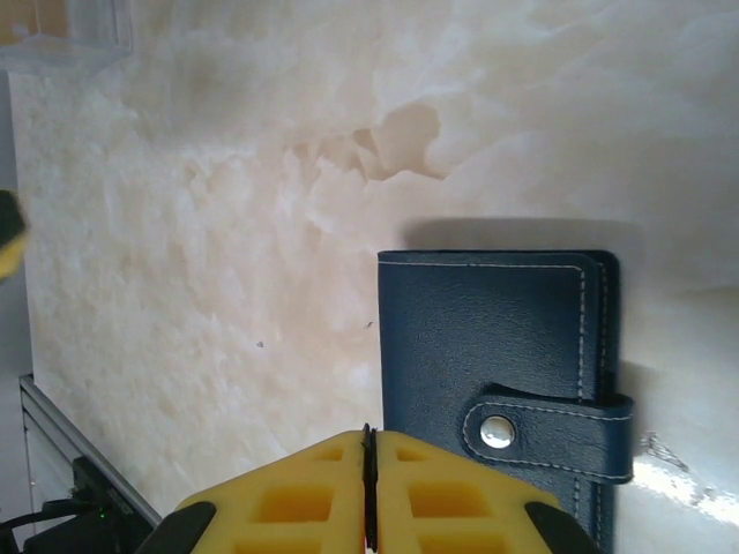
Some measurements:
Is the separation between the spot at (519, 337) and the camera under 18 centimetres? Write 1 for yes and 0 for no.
1
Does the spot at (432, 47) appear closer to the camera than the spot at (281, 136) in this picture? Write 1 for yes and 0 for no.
1
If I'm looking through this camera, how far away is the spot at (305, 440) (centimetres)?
22.5
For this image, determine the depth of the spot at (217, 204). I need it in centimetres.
25.0
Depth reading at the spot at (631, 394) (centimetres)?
12.8
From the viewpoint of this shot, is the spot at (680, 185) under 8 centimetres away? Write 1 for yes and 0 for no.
0
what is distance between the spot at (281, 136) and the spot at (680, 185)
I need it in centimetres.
15.9
